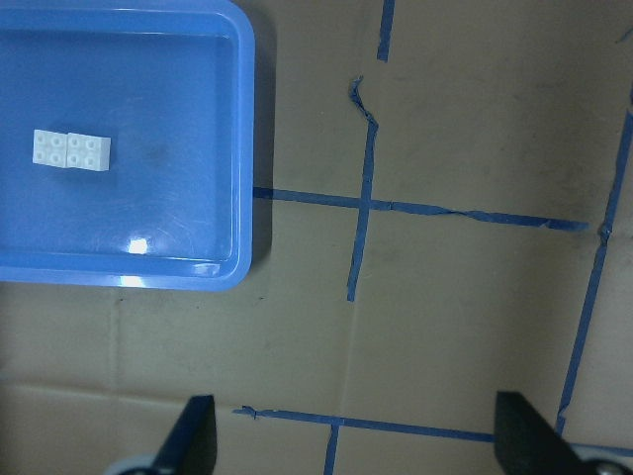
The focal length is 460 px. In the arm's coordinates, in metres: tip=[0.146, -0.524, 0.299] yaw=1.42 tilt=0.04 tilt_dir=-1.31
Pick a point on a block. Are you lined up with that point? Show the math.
Block: at (49, 143)
Going straight down, the gripper lands at: (342, 256)
Gap right in the image ≈ -0.274 m
Gap up in the image ≈ 0.118 m
Image right, in the arm's axes = (cos(yaw), sin(yaw)) = (cos(1.42), sin(1.42)) = (0.150, 0.989)
Image up, in the arm's axes = (-sin(yaw), cos(yaw)) = (-0.989, 0.150)
Move = gap right * image right + gap up * image up = -0.274 * (0.150, 0.989) + 0.118 * (-0.989, 0.150) = (-0.158, -0.253) m
Goal = tip + move = (0.146, -0.524) + (-0.158, -0.253) = (-0.012, -0.777) m
Distance to move = sqrt((-0.158)^2 + (-0.253)^2) = 0.298 m
Lined up (within 0.02 m)? 0.298 >= 0.02, so no
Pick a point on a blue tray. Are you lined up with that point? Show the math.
Blue tray: at (154, 76)
Going straight down, the gripper lands at: (342, 256)
Gap right in the image ≈ -0.174 m
Gap up in the image ≈ 0.179 m
Image right, in the arm's axes = (cos(yaw), sin(yaw)) = (cos(1.42), sin(1.42)) = (0.150, 0.989)
Image up, in the arm's axes = (-sin(yaw), cos(yaw)) = (-0.989, 0.150)
Move = gap right * image right + gap up * image up = -0.174 * (0.150, 0.989) + 0.179 * (-0.989, 0.150) = (-0.203, -0.145) m
Goal = tip + move = (0.146, -0.524) + (-0.203, -0.145) = (-0.057, -0.669) m
Distance to move = sqrt((-0.203)^2 + (-0.145)^2) = 0.249 m
Lined up (within 0.02 m)? 0.249 >= 0.02, so no
